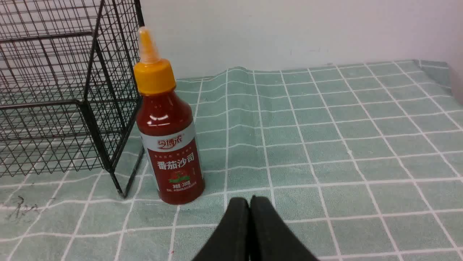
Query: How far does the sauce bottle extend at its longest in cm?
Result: 17.0 cm.
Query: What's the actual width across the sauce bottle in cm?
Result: 4.9 cm.
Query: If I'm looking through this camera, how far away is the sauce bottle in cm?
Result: 28.4 cm.
